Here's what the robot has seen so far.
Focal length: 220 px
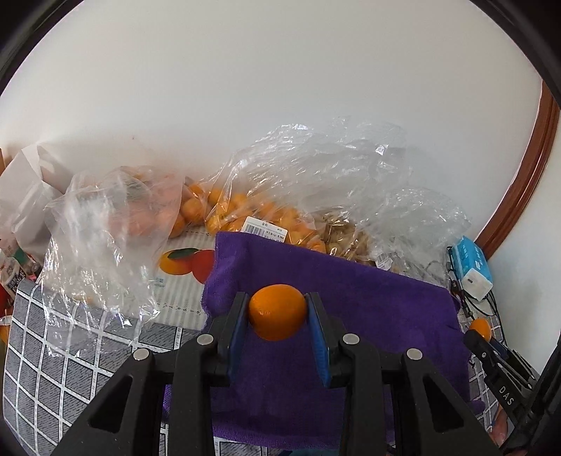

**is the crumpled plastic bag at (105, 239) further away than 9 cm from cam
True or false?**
true

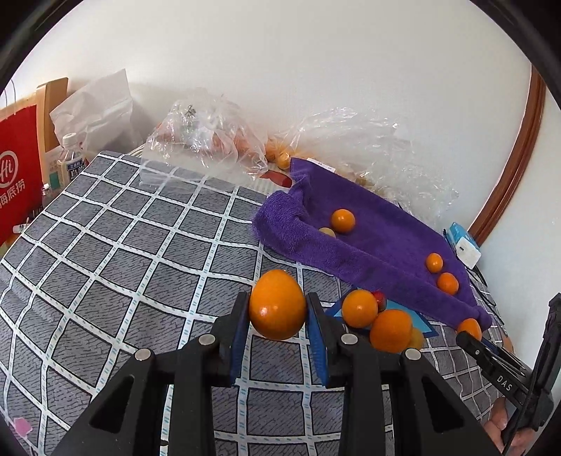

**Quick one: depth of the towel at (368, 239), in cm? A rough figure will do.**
~29 cm

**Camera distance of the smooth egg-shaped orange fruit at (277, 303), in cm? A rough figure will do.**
~10 cm

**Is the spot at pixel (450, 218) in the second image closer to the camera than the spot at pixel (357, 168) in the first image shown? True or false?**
false

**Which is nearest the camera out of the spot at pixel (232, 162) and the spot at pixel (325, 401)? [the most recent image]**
the spot at pixel (325, 401)

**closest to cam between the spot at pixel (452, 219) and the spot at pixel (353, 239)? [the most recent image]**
the spot at pixel (353, 239)

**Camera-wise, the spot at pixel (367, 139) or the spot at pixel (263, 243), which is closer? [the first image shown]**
the spot at pixel (367, 139)

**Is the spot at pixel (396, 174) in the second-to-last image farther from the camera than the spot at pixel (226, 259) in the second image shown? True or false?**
true

